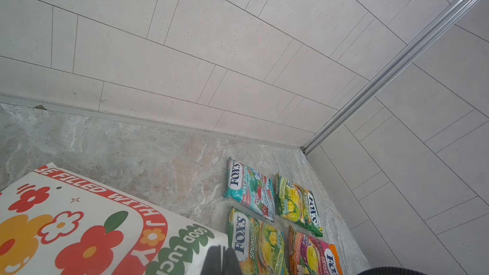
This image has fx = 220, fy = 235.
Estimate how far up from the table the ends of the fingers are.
0.318 m
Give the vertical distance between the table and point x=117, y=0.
0.239 m
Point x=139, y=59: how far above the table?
0.145 m
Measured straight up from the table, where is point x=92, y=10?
0.208 m
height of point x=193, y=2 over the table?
0.290 m
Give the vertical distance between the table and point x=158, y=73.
0.124 m
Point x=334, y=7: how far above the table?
0.419 m
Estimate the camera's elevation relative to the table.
0.407 m
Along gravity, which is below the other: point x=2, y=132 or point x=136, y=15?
point x=2, y=132
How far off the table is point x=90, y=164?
0.000 m
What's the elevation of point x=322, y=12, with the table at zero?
0.398 m
